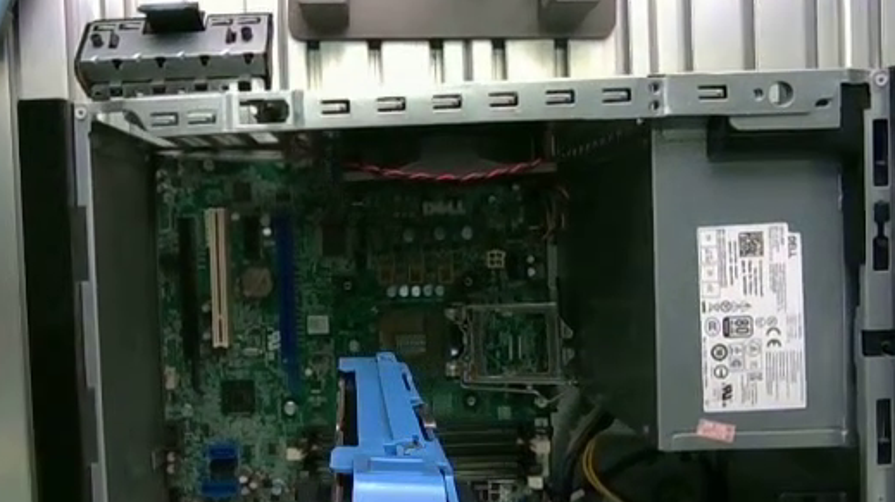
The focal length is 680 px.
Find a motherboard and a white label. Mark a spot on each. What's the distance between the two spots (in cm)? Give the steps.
Motherboard: at (299, 264), depth ≈ 42.9 cm
White label: at (751, 264), depth ≈ 28.0 cm
Offset across the image ≈ 19.8 cm
Depth offset = 42.9 − 28.0 = 14.9 cm
Total distance = √(offset across the image² + depth offset²) = √(19.8² + 14.9²) = 24.8 cm
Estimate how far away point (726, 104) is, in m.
0.265
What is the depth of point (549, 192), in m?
0.422
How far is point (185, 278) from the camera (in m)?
0.428
